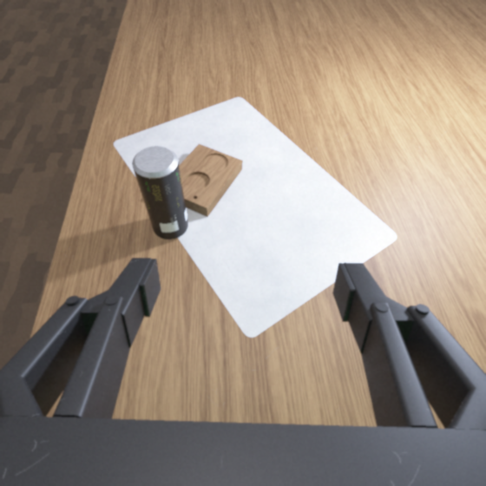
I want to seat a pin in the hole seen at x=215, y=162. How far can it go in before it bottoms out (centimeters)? 0.3 centimeters
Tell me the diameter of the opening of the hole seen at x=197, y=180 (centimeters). 3.9 centimeters
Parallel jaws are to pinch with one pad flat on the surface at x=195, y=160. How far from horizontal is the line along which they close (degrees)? 90 deg
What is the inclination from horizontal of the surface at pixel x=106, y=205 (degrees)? 0 deg
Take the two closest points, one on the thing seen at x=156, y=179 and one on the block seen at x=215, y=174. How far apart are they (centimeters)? 1.6 centimeters
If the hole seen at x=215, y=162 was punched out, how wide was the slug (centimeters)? 4.3 centimeters
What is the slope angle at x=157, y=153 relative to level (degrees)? 0 deg
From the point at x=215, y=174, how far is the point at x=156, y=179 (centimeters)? 17.0 centimeters
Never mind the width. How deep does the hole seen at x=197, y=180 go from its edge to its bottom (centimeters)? 0.6 centimeters
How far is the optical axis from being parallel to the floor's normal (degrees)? 34 deg
